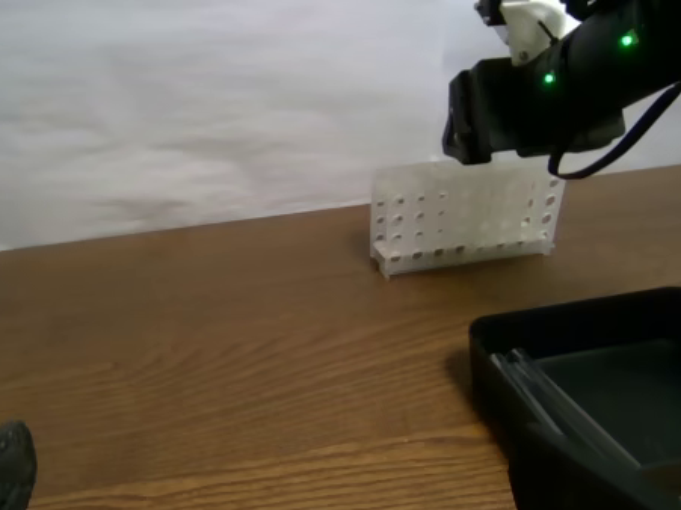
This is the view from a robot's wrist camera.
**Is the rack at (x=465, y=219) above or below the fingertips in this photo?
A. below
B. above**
B

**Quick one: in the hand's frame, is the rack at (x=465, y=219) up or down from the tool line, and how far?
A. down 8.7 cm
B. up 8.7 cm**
A

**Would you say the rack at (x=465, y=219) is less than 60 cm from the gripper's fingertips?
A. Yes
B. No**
A

